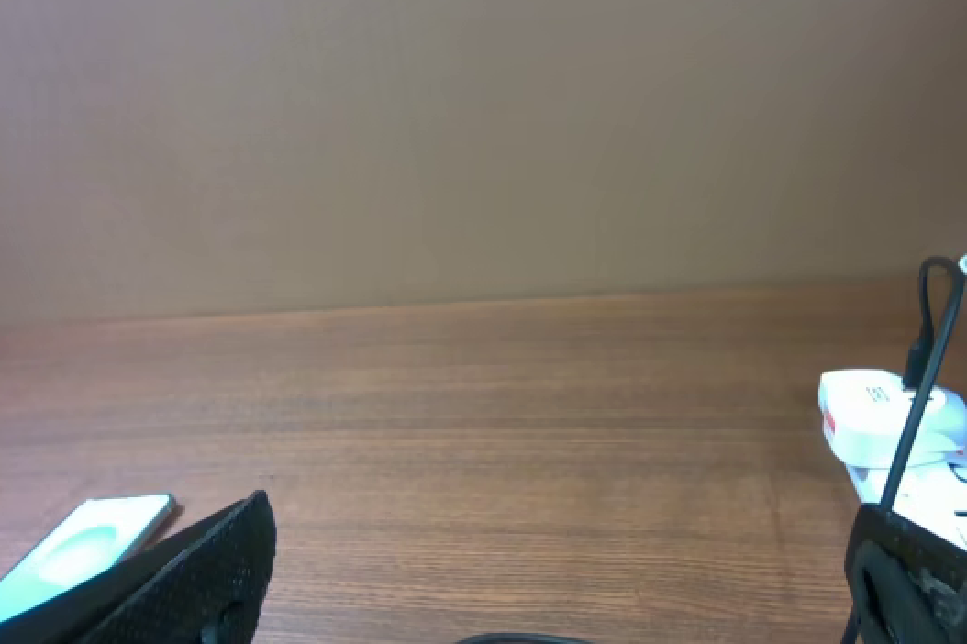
<question>What's the remaining forward stroke to the phone?
1. 0.704 metres 2. 0.382 metres 3. 0.112 metres 4. 0.207 metres</question>
<answer>4. 0.207 metres</answer>
<question>Is the phone to your left, gripper-wise?
1. Yes 2. No</question>
<answer>1. Yes</answer>
